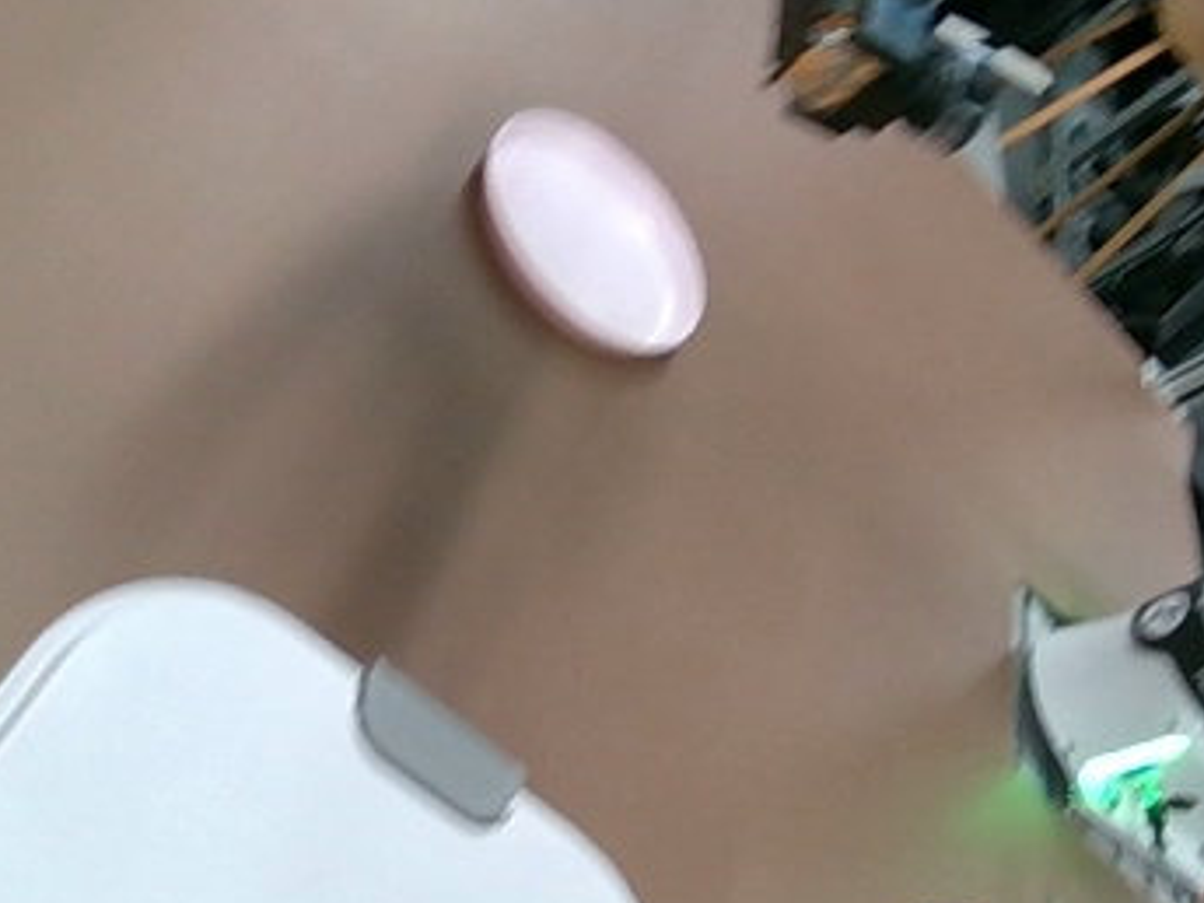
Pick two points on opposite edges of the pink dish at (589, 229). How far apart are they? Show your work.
True span ≈ 19.2 cm
Edges: (490, 140), (688, 338)
Apparent span = √((688 - 490)² + (338 - 140)²) = 280 px
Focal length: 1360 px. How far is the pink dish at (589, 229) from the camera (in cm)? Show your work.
Distance = focal length · true span / apparent span = 1360 · 19.2 / 280 = 93.3 cm
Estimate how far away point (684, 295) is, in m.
0.977
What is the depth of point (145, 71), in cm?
73.4
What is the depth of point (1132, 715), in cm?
100.4
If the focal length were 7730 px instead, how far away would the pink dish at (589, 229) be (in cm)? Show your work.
Distance = focal length · true span / apparent span = 7730 · 19.2 / 280 = 530.1 cm
